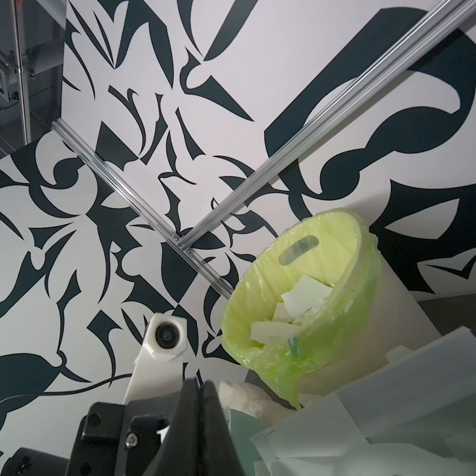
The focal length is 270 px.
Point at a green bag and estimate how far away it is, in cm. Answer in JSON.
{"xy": [329, 248], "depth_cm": 48.6}
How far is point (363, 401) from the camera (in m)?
0.236
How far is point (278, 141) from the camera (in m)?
0.522
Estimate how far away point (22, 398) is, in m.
0.600
